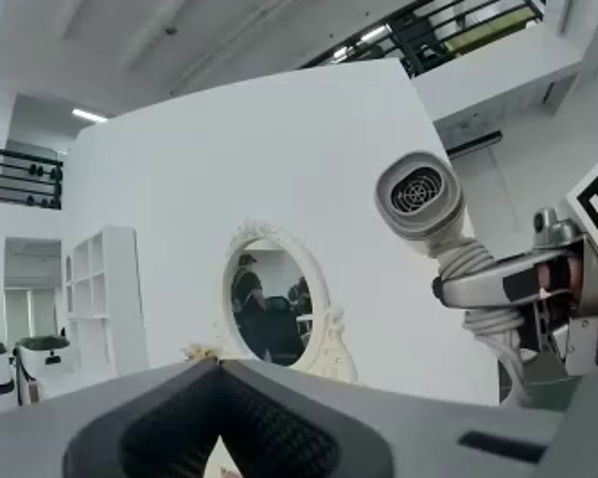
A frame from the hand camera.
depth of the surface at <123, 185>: 1.83 meters
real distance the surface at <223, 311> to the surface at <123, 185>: 1.44 meters
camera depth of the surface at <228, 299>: 1.25 meters
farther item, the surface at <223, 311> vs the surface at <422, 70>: The surface at <422, 70>
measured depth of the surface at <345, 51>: 3.15 meters
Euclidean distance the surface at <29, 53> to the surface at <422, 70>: 5.65 meters
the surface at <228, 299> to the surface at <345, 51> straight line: 3.41 meters
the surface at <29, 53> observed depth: 2.36 meters
